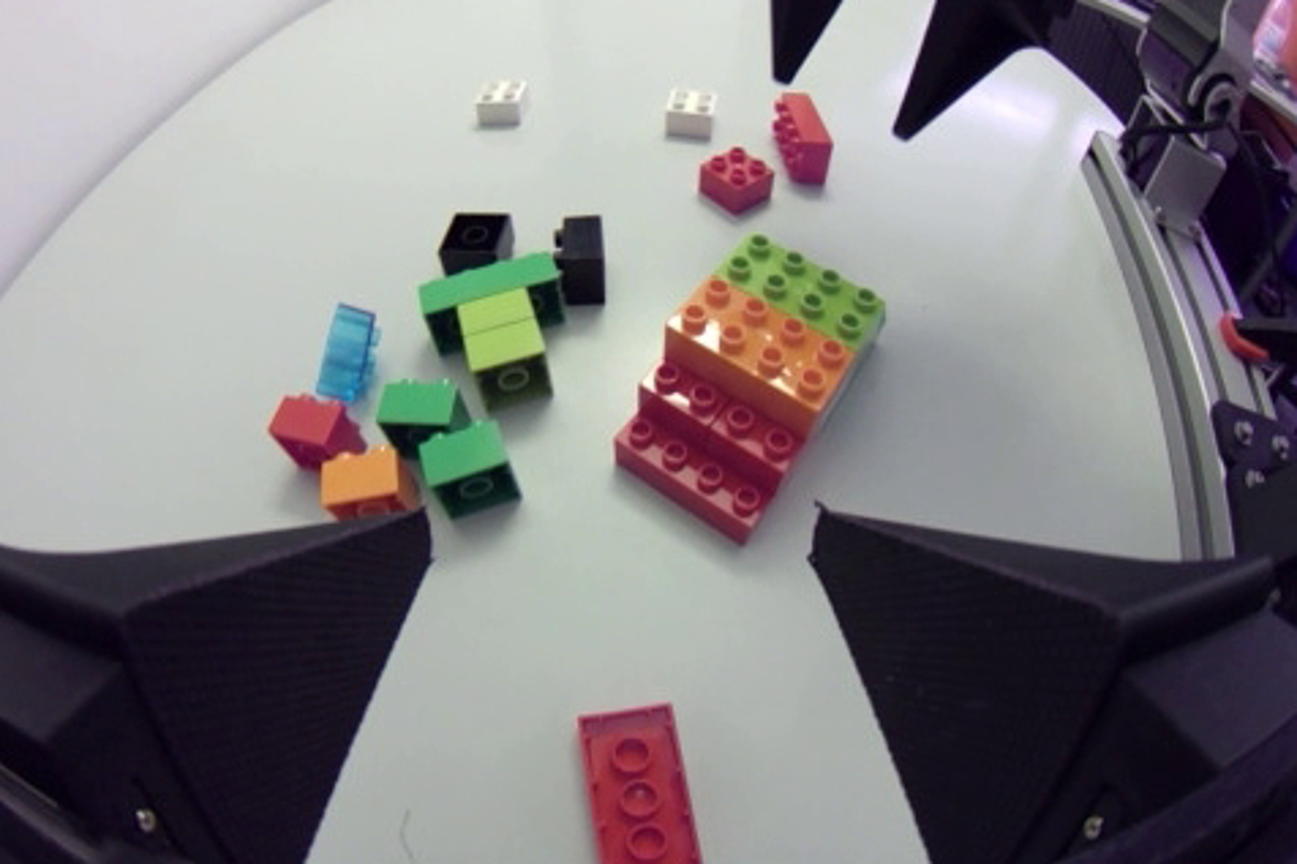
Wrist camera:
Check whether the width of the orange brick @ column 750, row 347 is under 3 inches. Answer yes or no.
yes
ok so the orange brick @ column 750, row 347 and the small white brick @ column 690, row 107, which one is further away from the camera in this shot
The farther one is the small white brick.
